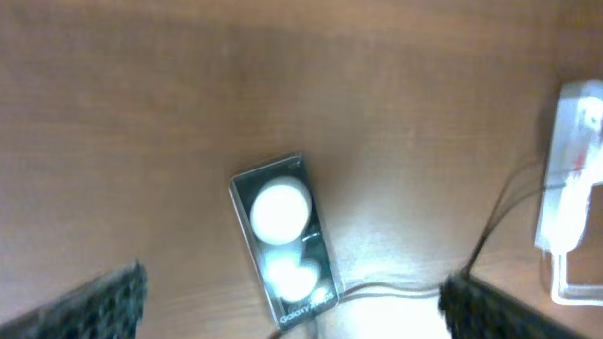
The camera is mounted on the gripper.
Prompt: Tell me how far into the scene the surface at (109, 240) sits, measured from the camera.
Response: ~24.5 cm

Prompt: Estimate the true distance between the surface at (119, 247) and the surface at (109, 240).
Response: ~0.9 cm

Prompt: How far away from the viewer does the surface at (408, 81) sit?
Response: ~31.6 cm

